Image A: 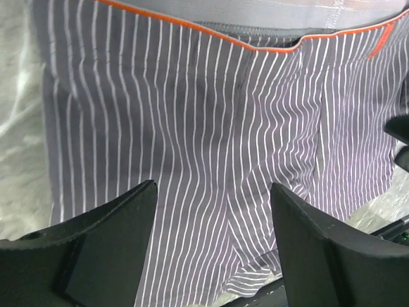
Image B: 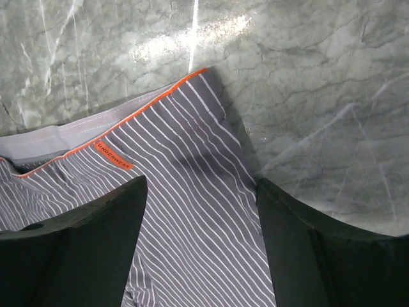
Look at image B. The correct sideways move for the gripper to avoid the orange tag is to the right.
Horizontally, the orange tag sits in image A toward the right.
